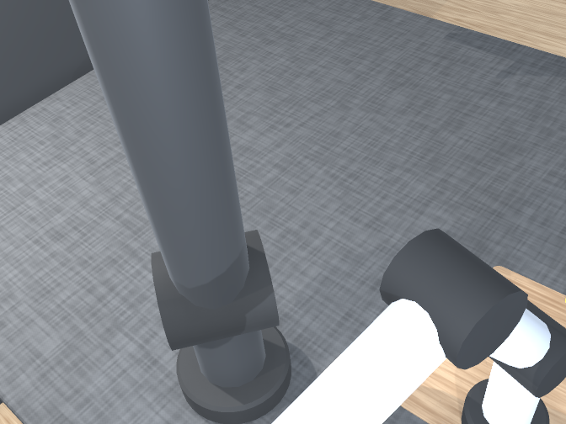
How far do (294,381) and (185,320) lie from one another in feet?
0.67

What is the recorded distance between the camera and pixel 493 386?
627 millimetres

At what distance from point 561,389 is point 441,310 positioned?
40.5 centimetres

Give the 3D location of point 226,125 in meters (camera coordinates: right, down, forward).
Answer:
(-0.039, -0.059, 0.451)

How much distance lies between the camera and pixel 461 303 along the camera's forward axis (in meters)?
0.39

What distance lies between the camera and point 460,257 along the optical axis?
41.3 centimetres

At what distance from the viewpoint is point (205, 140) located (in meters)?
0.43

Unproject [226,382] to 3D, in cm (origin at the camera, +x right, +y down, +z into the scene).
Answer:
(-6.2, 18.5, 71.0)

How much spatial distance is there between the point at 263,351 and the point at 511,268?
0.34 m

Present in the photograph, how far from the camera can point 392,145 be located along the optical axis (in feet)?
3.40

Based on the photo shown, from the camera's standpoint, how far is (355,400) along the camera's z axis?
1.312 feet

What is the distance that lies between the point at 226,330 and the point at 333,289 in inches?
9.89

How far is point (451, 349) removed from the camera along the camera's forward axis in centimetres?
39.8

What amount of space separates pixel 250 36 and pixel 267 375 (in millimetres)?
791

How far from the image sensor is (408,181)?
976 millimetres

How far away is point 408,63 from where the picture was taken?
1.19 metres

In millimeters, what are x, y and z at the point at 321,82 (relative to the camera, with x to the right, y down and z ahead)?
(68, -230, 1173)
